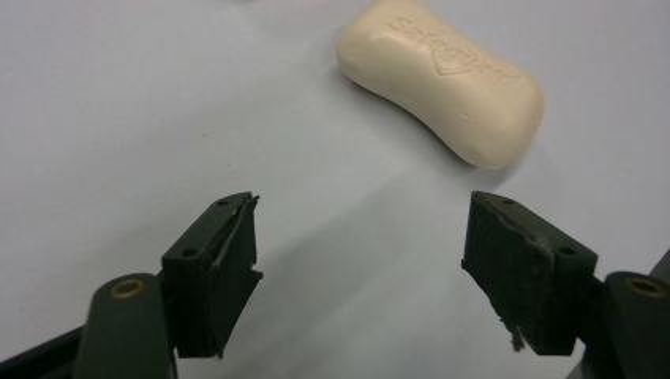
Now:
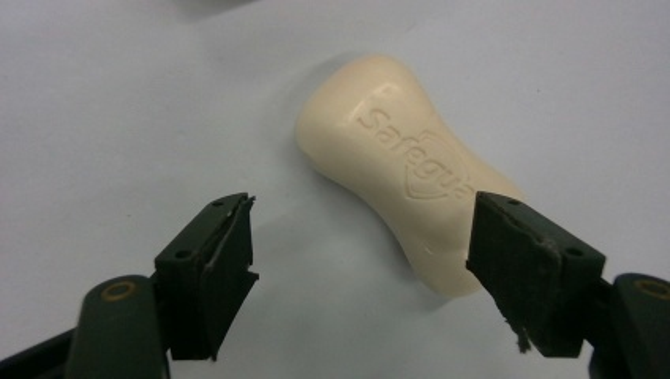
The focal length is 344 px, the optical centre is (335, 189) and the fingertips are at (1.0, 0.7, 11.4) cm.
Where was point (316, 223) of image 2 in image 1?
[363, 132]
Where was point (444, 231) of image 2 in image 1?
[476, 97]
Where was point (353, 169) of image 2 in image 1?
[390, 66]
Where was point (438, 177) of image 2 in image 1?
[460, 59]
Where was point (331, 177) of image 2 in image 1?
[370, 88]
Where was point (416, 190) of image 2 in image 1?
[444, 68]
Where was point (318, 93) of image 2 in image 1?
[351, 21]
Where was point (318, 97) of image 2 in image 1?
[354, 20]
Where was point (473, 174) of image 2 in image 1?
[487, 57]
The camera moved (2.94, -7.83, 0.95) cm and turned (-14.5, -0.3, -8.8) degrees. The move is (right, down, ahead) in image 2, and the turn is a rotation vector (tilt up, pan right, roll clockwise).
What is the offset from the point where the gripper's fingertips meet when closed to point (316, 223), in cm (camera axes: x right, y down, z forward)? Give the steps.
Same point in image 1: (363, 132)
Lens distortion: small
Corrected for the turn = (363, 132) rotated by (14.5, 0.3, 8.8) degrees = (383, 43)
Disparity in y = 43 - 223 = -180 px
Pixels from centre = 43 - 189 = -146 px
Depth = (focal length * move down - pixels from centre * move ahead) / disparity = (344 * (-7.83) - (-146) * 0.95) / (-180) = (-2693.52 - (-138.7)) / (-180) = -2554.82 / (-180) = 14.2 cm
Right of the camera = (x - centre x) * depth / focal length = (316 - 335) * 14.2 / 344 = -0.8 cm
Down from the camera = (y - centre y) * depth / focal length = (223 - 189) * 14.2 / 344 = 1.4 cm
Offset = (right, down, depth) - fingertips = (-0.8, 1.4, 14.2) - (1.0, 0.7, 11.4) = (-1.8, 0.7, 2.8) cm
Is that point where the fingertips would close? no
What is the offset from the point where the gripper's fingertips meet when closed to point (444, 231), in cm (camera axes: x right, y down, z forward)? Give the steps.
Same point in image 1: (476, 97)
Lens distortion: small
Corrected for the turn = (476, 97) rotated by (14.5, 0.3, 8.8) degrees = (513, 21)
Disparity in y = 21 - 231 = -210 px
Pixels from centre = 21 - 189 = -168 px
Depth = (focal length * move down - pixels from centre * move ahead) / disparity = (344 * (-7.83) - (-168) * 0.95) / (-210) = (-2693.52 - (-159.6)) / (-210) = -2533.92 / (-210) = 12.1 cm
Right of the camera = (x - centre x) * depth / focal length = (444 - 335) * 12.1 / 344 = 3.8 cm
Down from the camera = (y - centre y) * depth / focal length = (231 - 189) * 12.1 / 344 = 1.5 cm
Offset = (right, down, depth) - fingertips = (3.8, 1.5, 12.1) - (1.0, 0.7, 11.4) = (2.8, 0.8, 0.7) cm
Is that point where the fingertips would close? maybe
